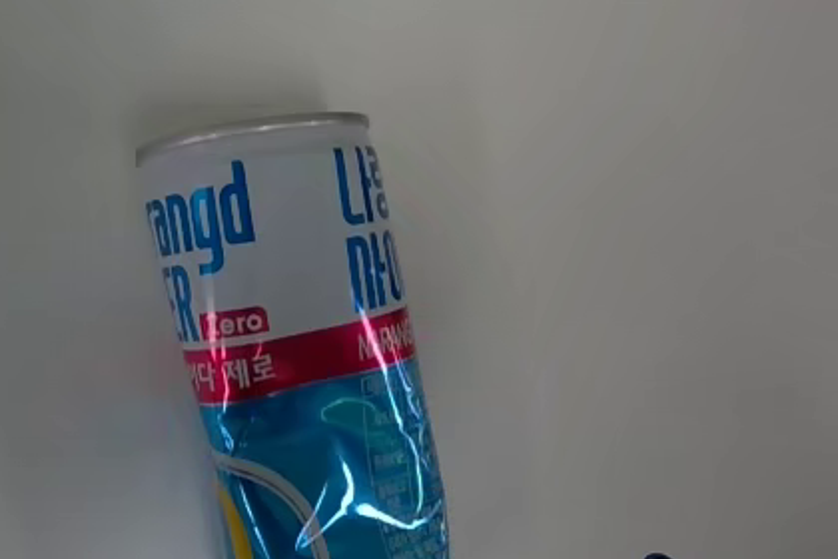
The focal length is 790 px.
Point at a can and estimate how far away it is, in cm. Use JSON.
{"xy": [298, 438], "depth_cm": 15.9}
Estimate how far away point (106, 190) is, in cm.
18.7
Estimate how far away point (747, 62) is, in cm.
24.5
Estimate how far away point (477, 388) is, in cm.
22.4
